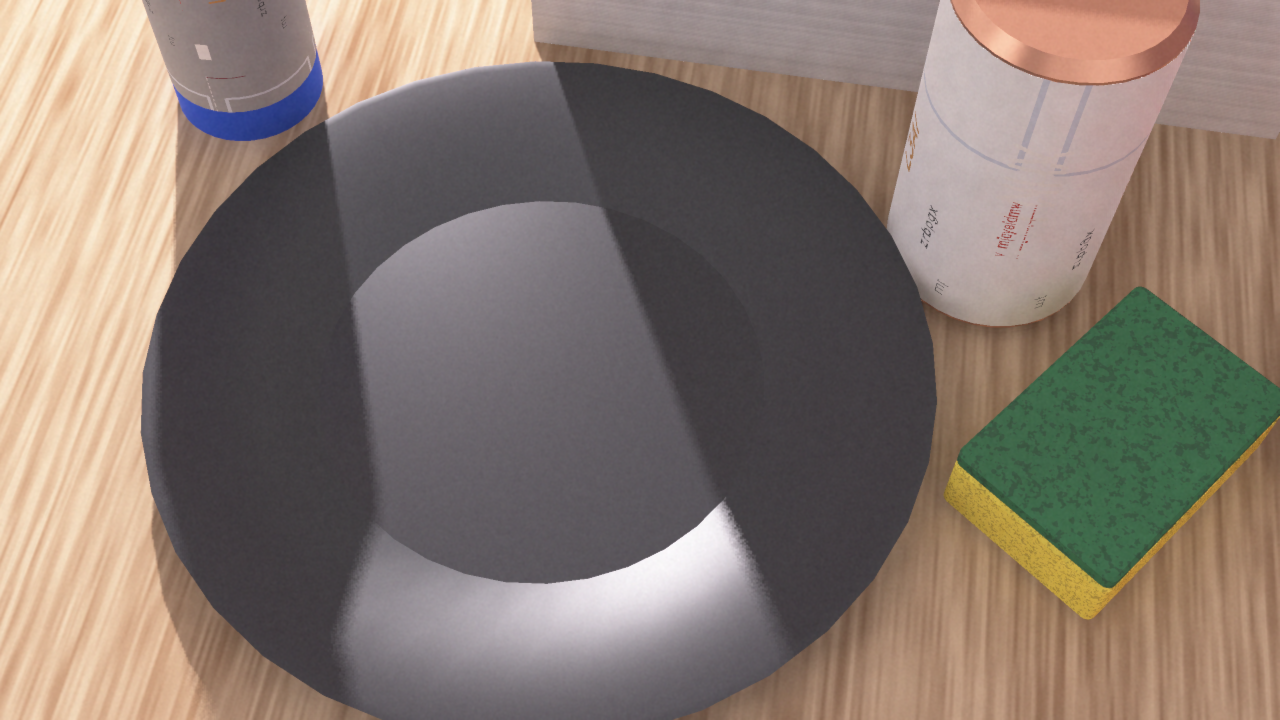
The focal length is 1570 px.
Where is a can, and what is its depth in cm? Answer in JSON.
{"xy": [1028, 146], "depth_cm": 42.0}
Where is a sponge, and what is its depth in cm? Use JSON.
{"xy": [1112, 450], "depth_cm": 44.2}
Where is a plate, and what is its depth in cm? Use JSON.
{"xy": [538, 399], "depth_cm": 47.8}
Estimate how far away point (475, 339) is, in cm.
49.0
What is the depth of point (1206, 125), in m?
0.540
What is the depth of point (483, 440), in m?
0.471
